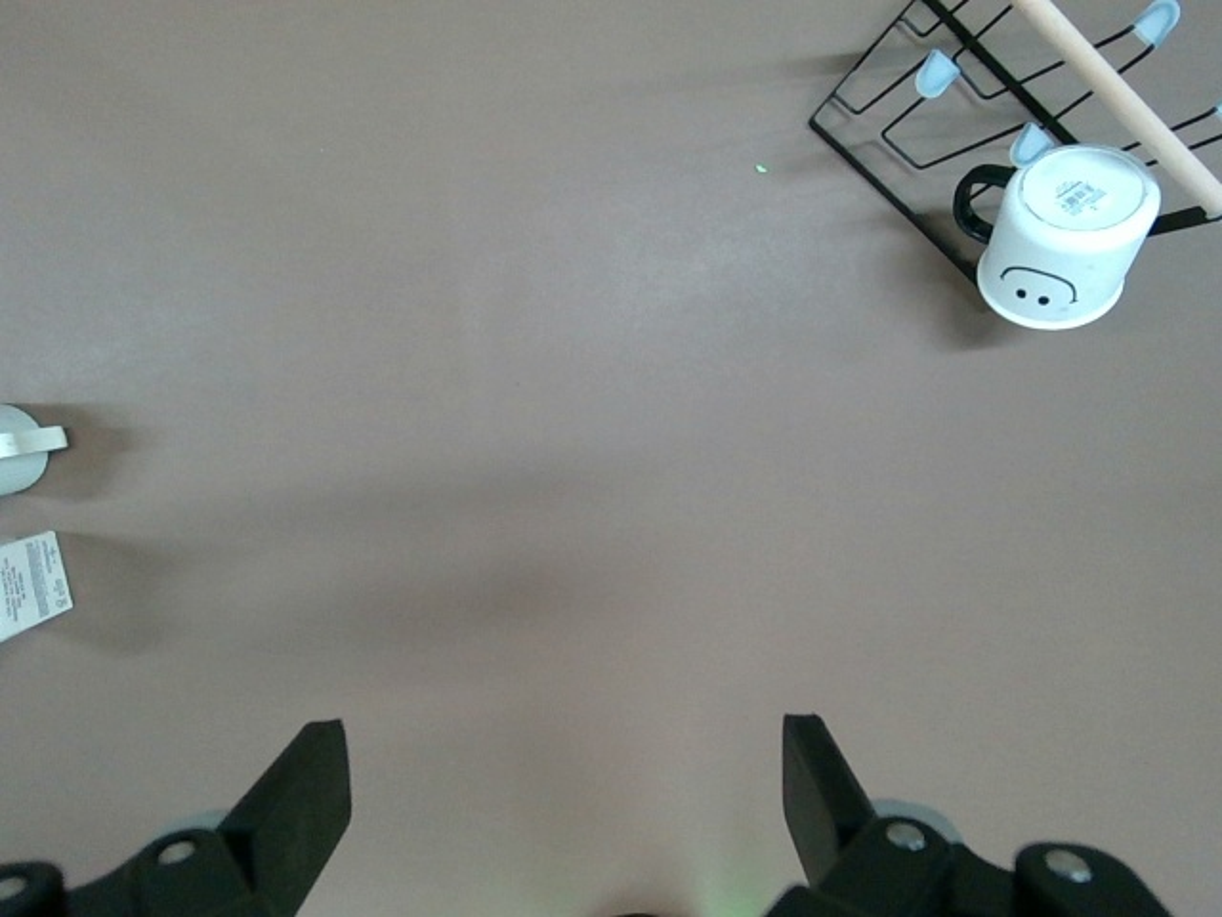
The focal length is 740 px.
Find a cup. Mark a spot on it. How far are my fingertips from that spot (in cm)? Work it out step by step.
Where the fingertips would meet: pixel (567, 730), depth: about 16.4 cm
Cup: pixel (1079, 209), depth: about 45.1 cm
Ahead = object depth - fingertip depth = 45.1 - 16.4 = 28.7 cm
Right of the fingertips: about 29.7 cm
Down from the fingertips: about -21.5 cm
Total distance = sqrt(ahead^2 + right^2 + down^2) = sqrt(28.7^2 + 29.7^2 + (-21.5)^2) = 46.6 cm
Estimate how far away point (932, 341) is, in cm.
61.4
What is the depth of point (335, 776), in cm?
14.3
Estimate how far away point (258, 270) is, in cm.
60.2
